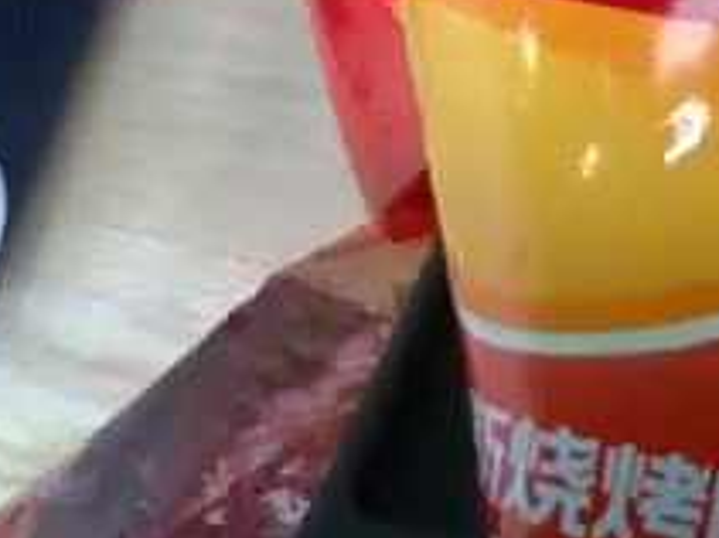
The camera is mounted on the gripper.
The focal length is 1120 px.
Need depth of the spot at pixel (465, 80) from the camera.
6.7 cm
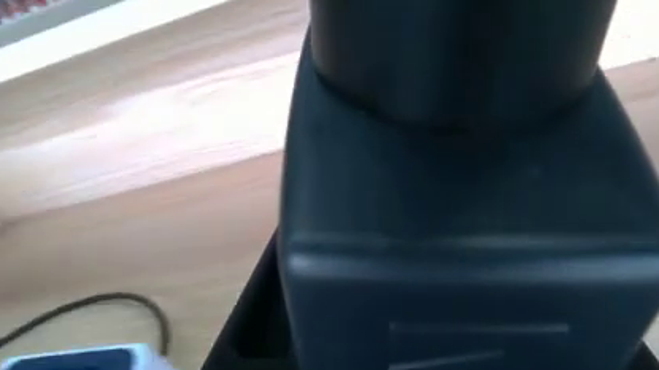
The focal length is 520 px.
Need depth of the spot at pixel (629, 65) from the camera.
38.1 cm
